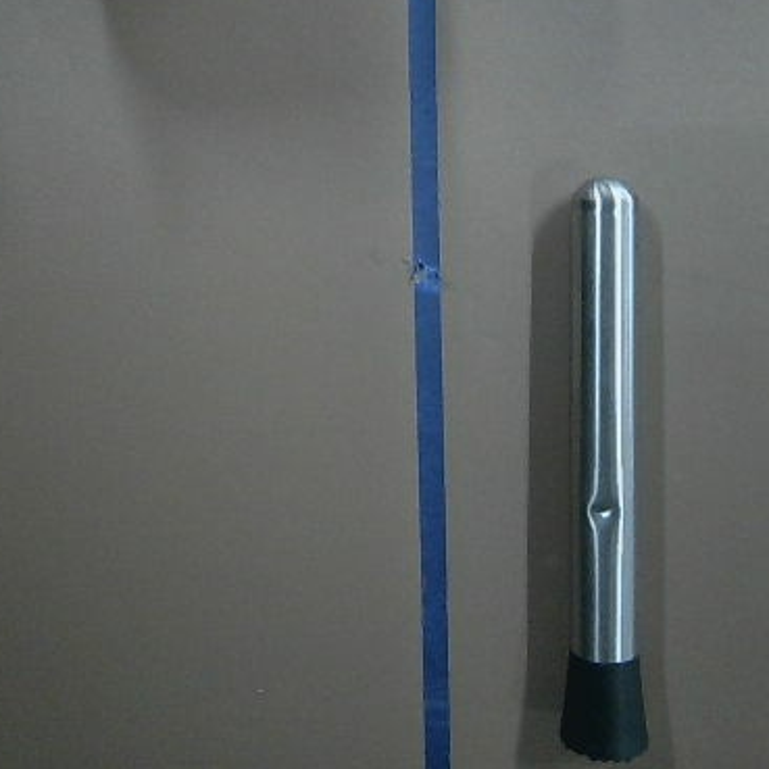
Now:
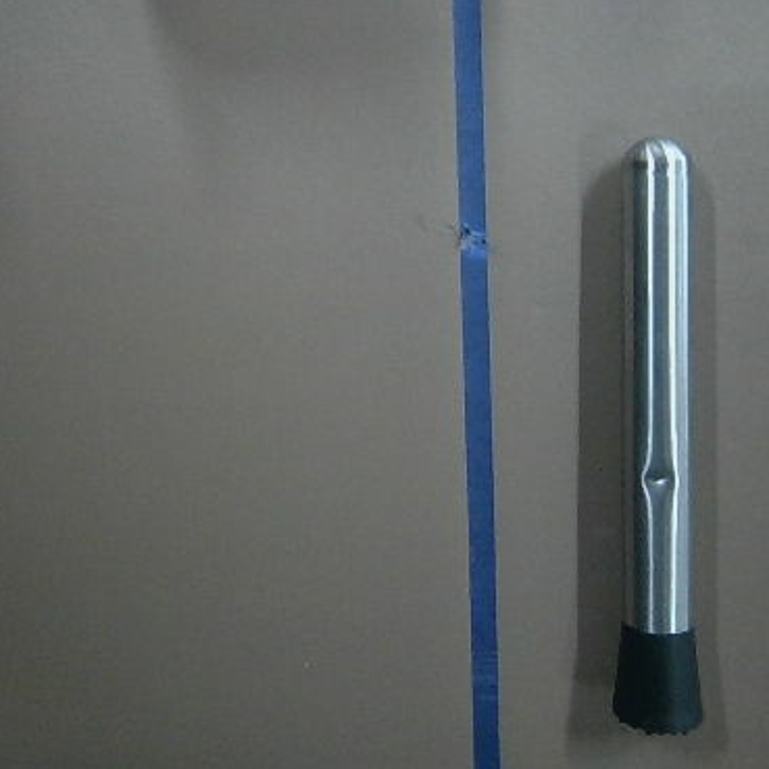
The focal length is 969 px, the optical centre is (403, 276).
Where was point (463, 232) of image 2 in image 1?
[417, 267]
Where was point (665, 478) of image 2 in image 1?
[611, 511]
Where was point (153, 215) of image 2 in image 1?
[113, 247]
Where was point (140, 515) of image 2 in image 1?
[98, 541]
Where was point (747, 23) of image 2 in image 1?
[695, 67]
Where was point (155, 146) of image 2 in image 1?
[115, 180]
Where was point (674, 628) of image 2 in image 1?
[619, 657]
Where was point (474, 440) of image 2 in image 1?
[426, 471]
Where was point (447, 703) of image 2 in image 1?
[398, 728]
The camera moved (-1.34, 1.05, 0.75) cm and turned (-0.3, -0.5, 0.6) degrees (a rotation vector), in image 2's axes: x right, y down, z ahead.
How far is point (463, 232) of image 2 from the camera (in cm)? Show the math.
Same point in image 1: (417, 267)
Lens distortion: small
Without the rotation = (417, 267) rotated by (0.3, 0.5, -0.6) degrees = (425, 262)
Disparity in x = 425 - 463 = -38 px
Pixels from centre = 425 - 403 = 22 px
Depth = (focal length * move right - pixels from centre * move ahead) / disparity = (969 * (-1.34) - 22 * 0.75) / (-38) = (-1298.46 - 16.5) / (-38) = -1314.96 / (-38) = 34.6 cm
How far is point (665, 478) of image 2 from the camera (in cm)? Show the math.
Same point in image 1: (611, 511)
Lens distortion: small
Without the rotation = (611, 511) rotated by (0.3, 0.5, -0.6) degrees = (622, 504)
Disparity in x = 622 - 665 = -43 px
Pixels from centre = 622 - 403 = 219 px
Depth = (focal length * move right - pixels from centre * move ahead) / disparity = (969 * (-1.34) - 219 * 0.75) / (-43) = (-1298.46 - 164.25) / (-43) = -1462.71 / (-43) = 34.0 cm
